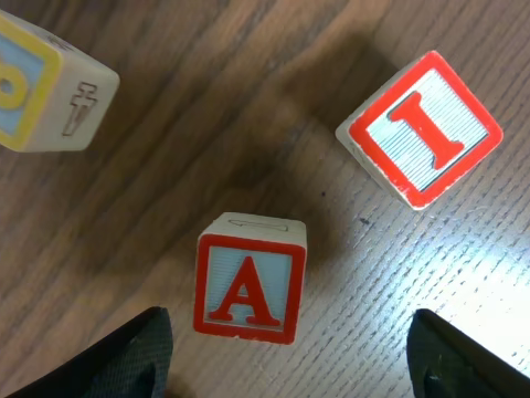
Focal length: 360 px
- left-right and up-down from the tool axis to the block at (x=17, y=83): left: 6.9 cm, up: 5.9 cm
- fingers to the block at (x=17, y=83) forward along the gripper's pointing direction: 2.5 cm
